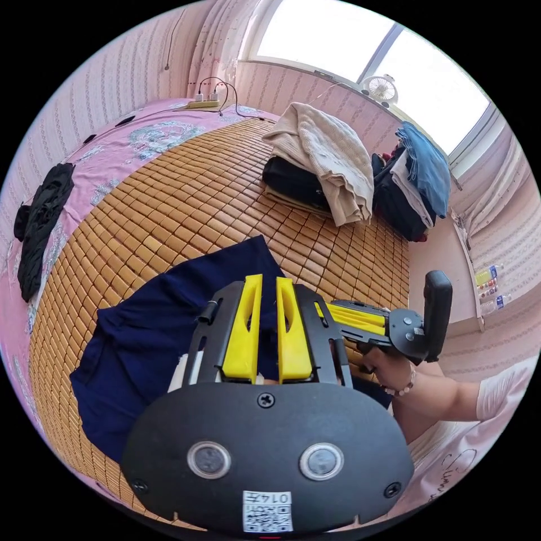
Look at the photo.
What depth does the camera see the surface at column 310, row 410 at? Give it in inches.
In this image, the depth of the surface at column 310, row 410 is roughly 1.6 inches.
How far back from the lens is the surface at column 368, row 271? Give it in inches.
The distance from the camera to the surface at column 368, row 271 is 12.5 inches.
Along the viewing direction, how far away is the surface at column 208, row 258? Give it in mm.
In this image, the depth of the surface at column 208, row 258 is roughly 239 millimeters.
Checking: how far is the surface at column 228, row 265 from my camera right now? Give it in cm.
The surface at column 228, row 265 has a depth from the camera of 24.5 centimeters.
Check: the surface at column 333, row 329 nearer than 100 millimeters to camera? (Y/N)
Y
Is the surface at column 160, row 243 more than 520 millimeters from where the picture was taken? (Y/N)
N
